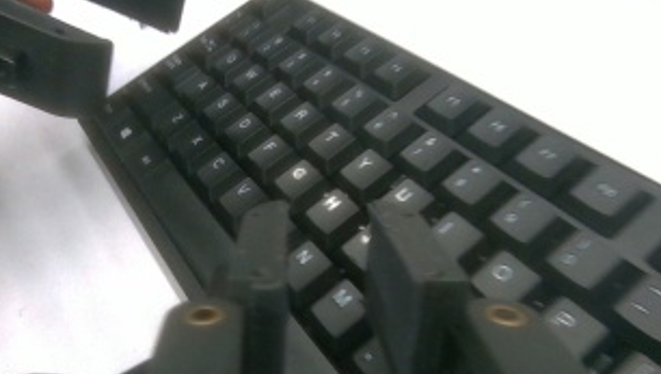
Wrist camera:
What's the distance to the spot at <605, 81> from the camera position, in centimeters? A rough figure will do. approximately 20 cm
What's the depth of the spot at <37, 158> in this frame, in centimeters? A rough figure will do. approximately 23 cm
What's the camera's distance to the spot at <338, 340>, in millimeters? approximately 129 mm
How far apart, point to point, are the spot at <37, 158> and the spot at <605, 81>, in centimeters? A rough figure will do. approximately 26 cm
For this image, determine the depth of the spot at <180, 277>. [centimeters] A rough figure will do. approximately 16 cm
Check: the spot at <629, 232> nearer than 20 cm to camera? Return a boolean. true
